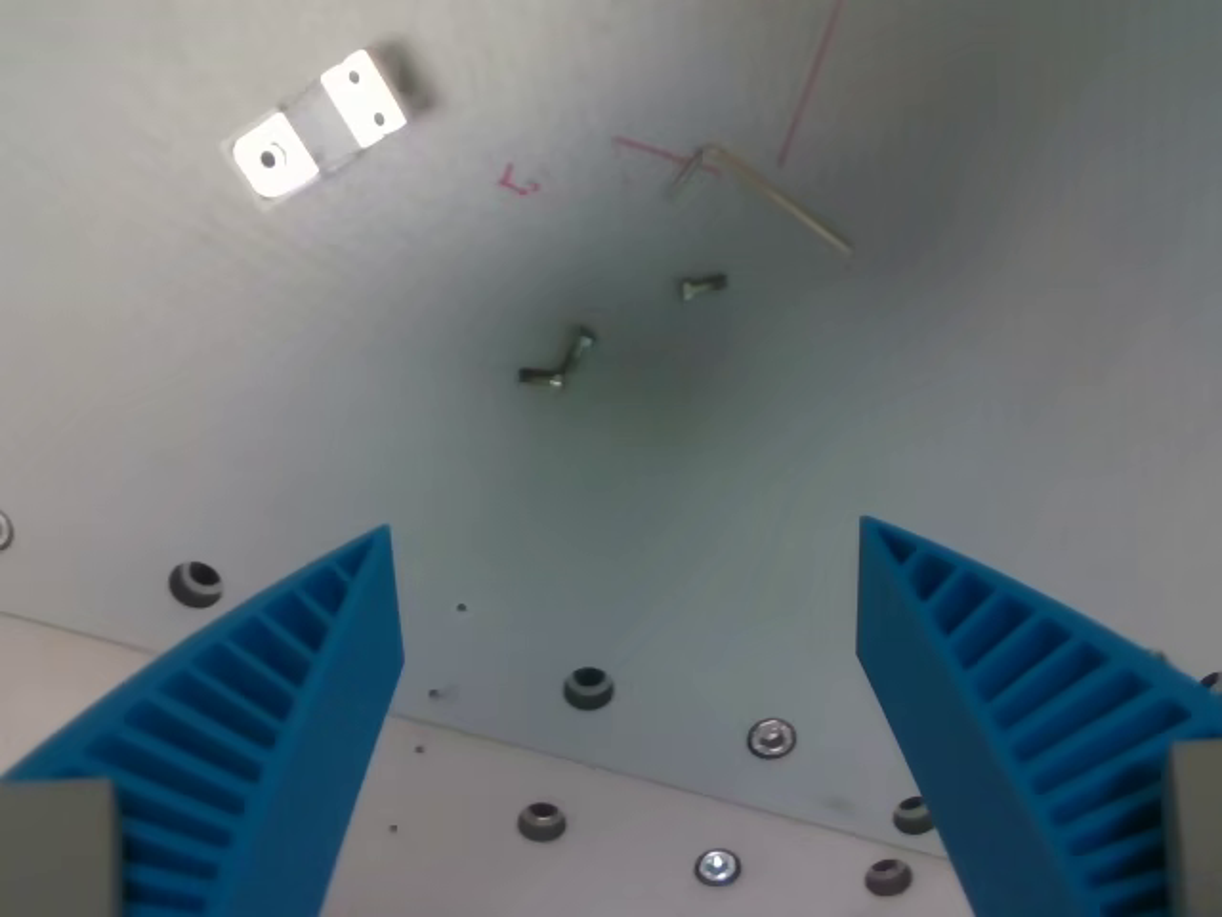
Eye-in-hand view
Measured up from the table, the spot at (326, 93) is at one inch.
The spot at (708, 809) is zero inches above the table.
